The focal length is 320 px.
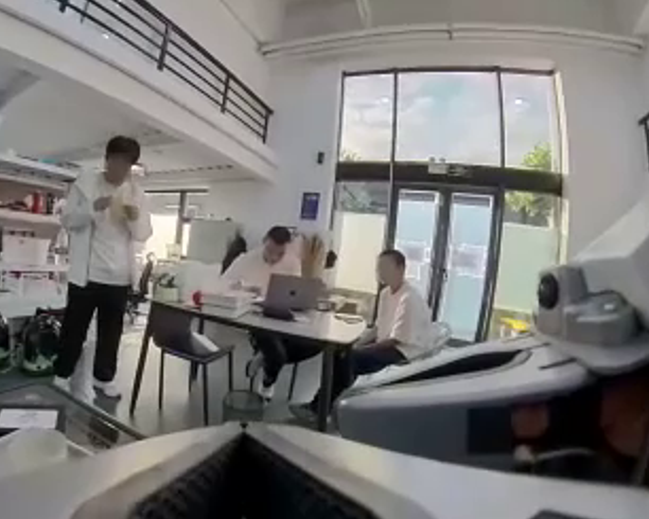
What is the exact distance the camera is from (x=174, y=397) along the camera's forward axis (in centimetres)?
187.4

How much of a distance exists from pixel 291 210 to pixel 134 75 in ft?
10.120

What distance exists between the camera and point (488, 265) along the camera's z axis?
4.562 m

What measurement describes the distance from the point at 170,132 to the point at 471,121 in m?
4.228

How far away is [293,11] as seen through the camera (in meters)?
4.969

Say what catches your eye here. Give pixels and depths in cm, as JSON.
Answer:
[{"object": "person", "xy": [104, 253], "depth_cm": 159.7}]

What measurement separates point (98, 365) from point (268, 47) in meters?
5.427

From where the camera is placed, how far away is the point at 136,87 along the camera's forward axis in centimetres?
246.2

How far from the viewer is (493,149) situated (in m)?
4.551

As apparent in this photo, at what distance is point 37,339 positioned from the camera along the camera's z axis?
4.948ft

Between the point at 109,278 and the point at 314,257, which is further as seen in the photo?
the point at 314,257

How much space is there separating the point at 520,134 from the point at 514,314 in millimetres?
2543

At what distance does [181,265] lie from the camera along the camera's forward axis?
5.072 feet

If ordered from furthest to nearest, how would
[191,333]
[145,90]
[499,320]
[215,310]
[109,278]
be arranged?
[499,320] → [145,90] → [191,333] → [109,278] → [215,310]

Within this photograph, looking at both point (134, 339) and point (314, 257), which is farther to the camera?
point (314, 257)

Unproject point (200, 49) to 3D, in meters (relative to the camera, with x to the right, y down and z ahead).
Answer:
(-1.420, -2.682, 3.399)

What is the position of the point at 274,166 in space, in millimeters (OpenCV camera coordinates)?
(-781, -1550, 5142)

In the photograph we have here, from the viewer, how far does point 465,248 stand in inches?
184.15
